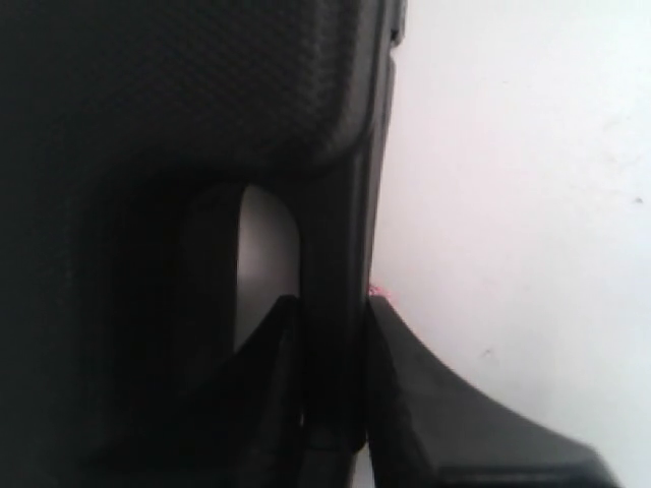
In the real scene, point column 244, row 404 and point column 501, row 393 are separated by 90 millimetres, point to point.
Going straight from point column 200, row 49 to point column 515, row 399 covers 117 millimetres.
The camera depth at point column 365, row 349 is 95 millimetres.
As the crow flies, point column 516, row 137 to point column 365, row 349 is 66 millimetres.
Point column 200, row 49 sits 74 millimetres from the camera.
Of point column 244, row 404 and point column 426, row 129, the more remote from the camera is point column 426, row 129.
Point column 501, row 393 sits 135 millimetres from the camera.
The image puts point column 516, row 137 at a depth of 123 millimetres.
